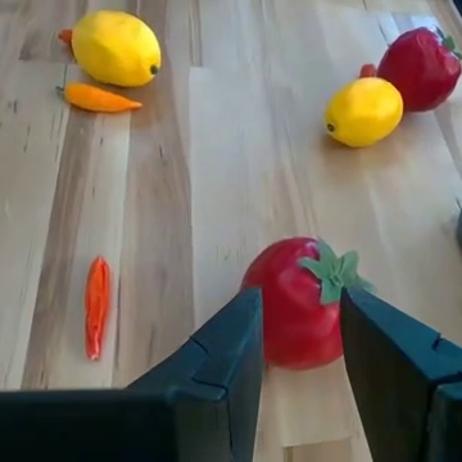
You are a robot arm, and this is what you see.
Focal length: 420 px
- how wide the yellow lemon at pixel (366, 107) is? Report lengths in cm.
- Roughly 6.0 centimetres.
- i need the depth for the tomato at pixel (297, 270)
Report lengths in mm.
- 202 millimetres.
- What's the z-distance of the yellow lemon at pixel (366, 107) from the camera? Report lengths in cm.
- 30.7 centimetres or so.
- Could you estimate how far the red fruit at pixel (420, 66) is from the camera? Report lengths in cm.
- 32.7 centimetres from the camera.
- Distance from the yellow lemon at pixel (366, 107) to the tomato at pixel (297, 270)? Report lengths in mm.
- The distance is about 162 millimetres.
